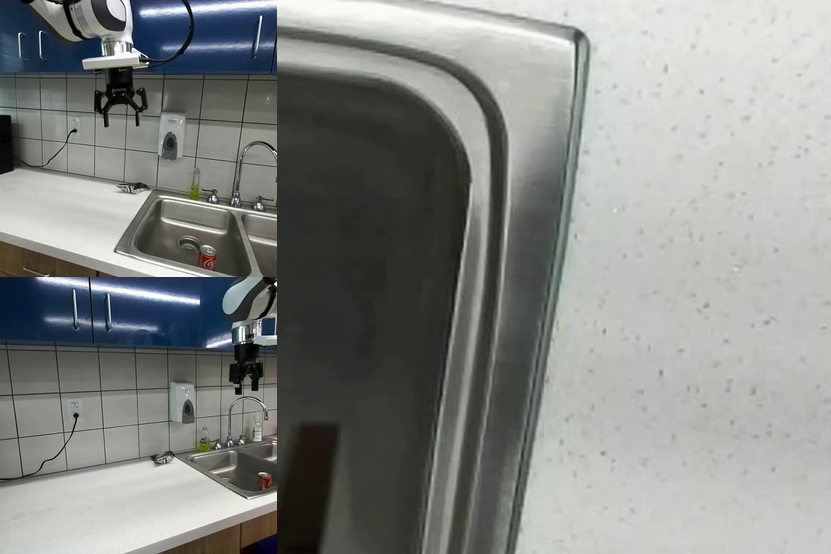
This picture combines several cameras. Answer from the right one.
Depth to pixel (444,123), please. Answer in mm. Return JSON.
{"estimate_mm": 539}
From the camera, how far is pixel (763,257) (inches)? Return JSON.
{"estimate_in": 21.8}
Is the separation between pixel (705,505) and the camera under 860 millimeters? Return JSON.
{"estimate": true}
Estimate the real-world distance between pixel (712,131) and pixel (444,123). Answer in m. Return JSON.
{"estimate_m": 0.127}
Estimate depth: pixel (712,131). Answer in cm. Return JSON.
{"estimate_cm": 53.4}
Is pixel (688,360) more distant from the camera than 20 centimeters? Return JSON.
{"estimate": true}
